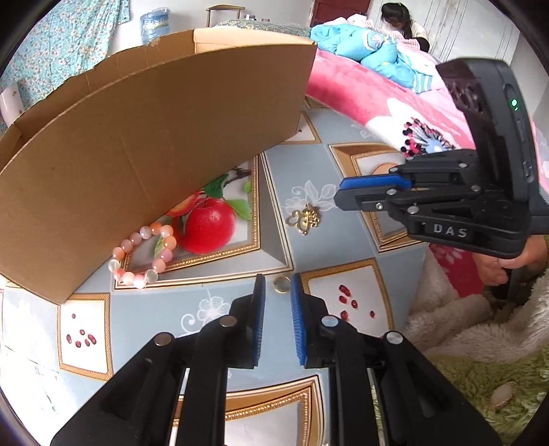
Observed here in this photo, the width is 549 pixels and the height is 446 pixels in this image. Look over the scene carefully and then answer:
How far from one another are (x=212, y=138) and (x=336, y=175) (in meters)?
0.123

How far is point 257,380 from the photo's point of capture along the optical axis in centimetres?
10.2

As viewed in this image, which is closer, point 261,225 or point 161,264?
point 161,264

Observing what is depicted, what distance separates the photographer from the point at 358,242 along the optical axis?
0.160 meters

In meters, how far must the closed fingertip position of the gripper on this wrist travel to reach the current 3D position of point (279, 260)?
0.021

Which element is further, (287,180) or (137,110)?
(287,180)

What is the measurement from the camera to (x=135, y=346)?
9.9cm

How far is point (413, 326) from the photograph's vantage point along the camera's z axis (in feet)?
0.422

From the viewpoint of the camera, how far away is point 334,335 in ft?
0.223

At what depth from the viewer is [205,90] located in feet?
0.323

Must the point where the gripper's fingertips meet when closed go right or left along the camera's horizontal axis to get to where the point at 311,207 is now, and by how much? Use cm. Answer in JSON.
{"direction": "right", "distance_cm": 3.0}

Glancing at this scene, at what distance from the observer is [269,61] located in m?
0.112

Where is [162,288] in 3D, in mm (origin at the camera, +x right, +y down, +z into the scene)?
(-75, 38, 123)

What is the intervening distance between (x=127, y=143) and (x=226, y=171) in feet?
0.332

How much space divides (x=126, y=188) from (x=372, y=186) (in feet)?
0.546

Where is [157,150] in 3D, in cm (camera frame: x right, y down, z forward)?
(-7.0, -4.8, 10.5)

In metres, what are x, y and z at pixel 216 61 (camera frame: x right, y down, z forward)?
(-0.033, -0.095, 0.086)

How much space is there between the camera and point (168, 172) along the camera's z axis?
4.96 inches

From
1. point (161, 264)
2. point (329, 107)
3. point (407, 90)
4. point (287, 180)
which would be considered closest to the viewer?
point (161, 264)

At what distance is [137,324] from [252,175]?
15.2 centimetres

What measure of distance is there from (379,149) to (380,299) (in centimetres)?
17.8

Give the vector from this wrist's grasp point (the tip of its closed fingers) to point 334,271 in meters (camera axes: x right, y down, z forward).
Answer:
(0.042, -0.006, 0.014)

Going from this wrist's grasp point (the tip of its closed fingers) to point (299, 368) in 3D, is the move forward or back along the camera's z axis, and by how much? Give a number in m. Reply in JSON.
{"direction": "back", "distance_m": 0.022}

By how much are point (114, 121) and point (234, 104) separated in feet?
0.270

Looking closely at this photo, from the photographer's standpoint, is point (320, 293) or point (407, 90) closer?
point (320, 293)

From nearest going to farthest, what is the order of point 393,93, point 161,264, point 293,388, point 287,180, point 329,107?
point 293,388 < point 161,264 < point 287,180 < point 329,107 < point 393,93

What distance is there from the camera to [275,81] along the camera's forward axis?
0.135 meters
